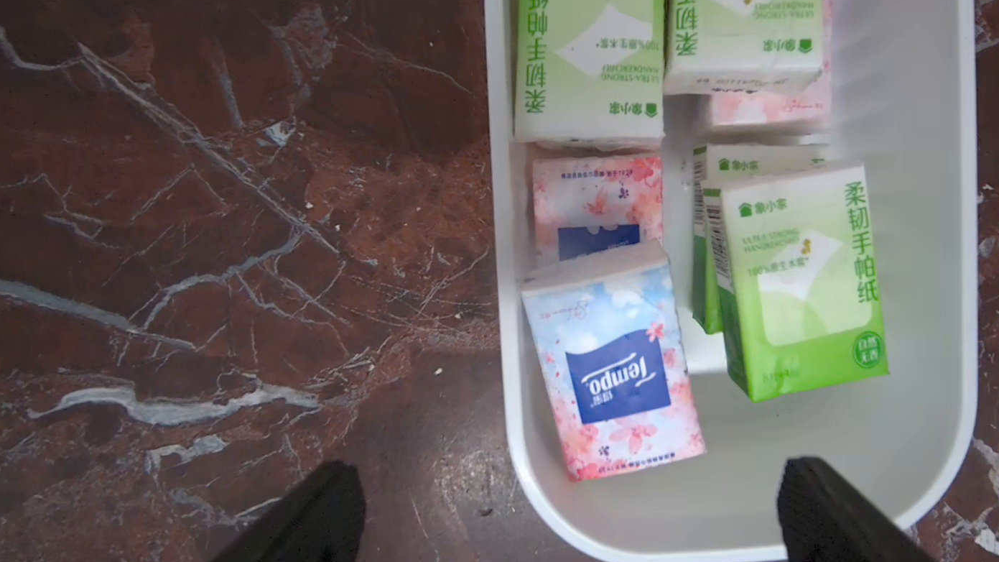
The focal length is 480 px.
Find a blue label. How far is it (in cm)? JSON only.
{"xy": [618, 373], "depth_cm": 17.0}
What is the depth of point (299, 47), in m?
0.22
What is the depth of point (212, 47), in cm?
21.4
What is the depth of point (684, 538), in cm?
17.3
